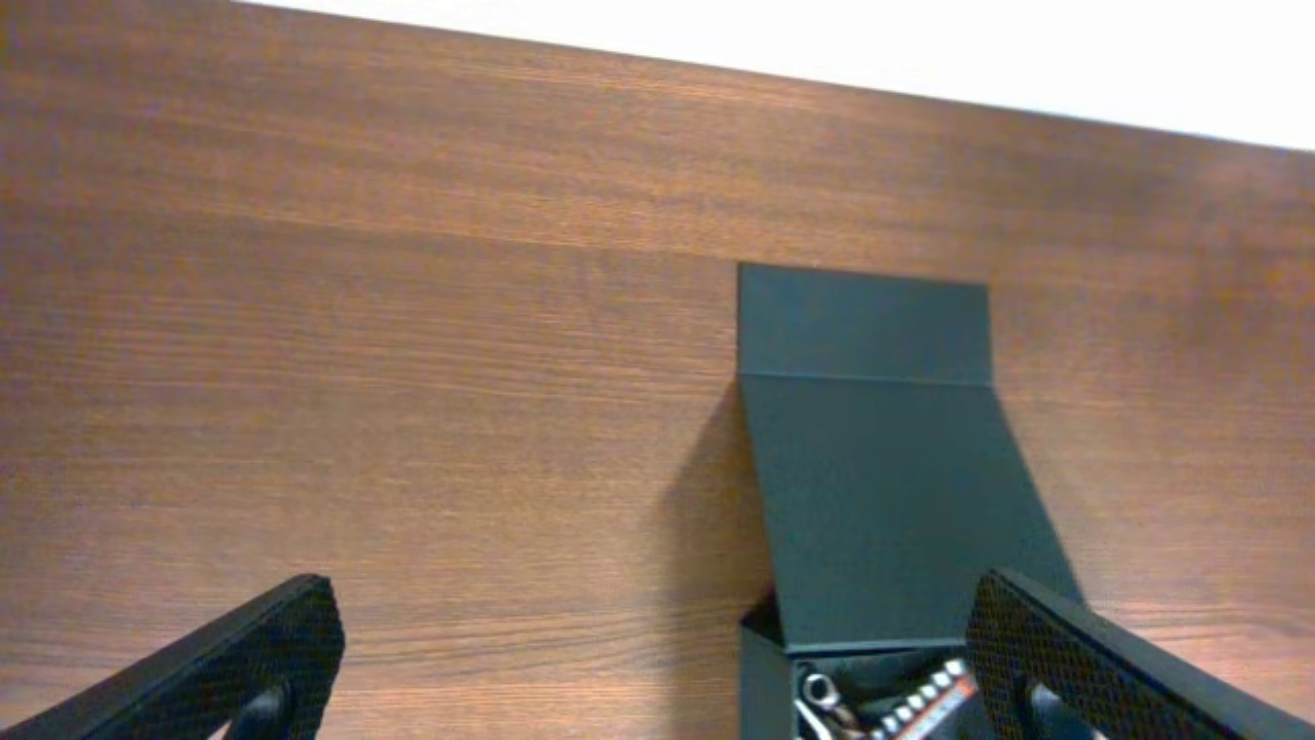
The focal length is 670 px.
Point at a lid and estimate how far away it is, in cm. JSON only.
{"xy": [900, 504], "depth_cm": 42.1}
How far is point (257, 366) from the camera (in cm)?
40.3
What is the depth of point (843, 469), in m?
0.429
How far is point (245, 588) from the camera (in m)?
0.383
